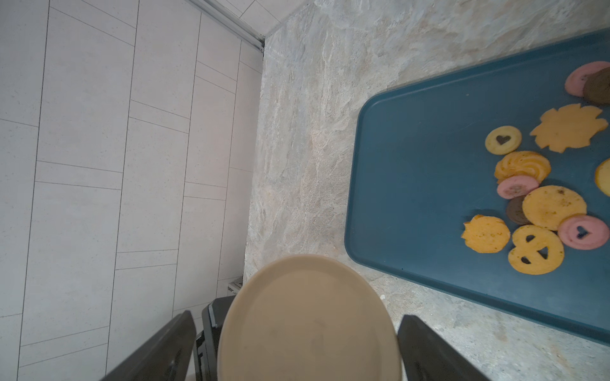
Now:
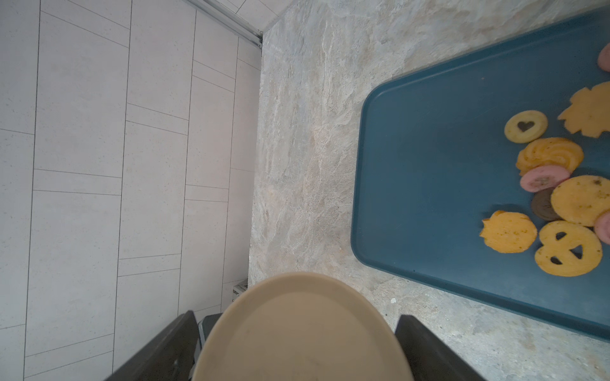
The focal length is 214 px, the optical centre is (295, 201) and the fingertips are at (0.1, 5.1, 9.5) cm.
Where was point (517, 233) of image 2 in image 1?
[493, 235]
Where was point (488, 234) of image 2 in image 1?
[468, 236]
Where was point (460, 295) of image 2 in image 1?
[443, 291]
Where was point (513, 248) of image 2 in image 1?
[489, 248]
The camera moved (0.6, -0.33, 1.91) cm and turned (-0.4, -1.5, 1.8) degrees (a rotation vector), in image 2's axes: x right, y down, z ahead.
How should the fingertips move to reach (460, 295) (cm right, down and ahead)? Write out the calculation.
Match in image 1: (443, 291)
Lens distortion: small
Without the rotation = (443, 291) rotated by (0.4, 1.5, -1.8) degrees = (454, 286)
Shift in y = 286 - 295 = -9 px, too small to triangulate
Depth by eye ≈ 25.7 cm
Right of the camera ≈ 19.9 cm
Down from the camera ≈ 10.5 cm
From the fingertips = (right, down, depth) - fingertips = (19.9, 10.5, 25.7) - (0.1, 5.1, 9.5) = (19.8, 5.4, 16.2) cm
Between the fingers? no
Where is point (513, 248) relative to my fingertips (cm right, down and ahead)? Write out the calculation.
Match in image 1: (489, 248)
Lens distortion: small, but non-square pixels can throw off triangulation
Depth by eye ≈ 22.1 cm
Right of the camera ≈ 22.6 cm
Down from the camera ≈ 4.4 cm
From the fingertips = (right, down, depth) - fingertips = (22.6, 4.4, 22.1) - (0.1, 5.1, 9.5) = (22.5, -0.7, 12.6) cm
Between the fingers? no
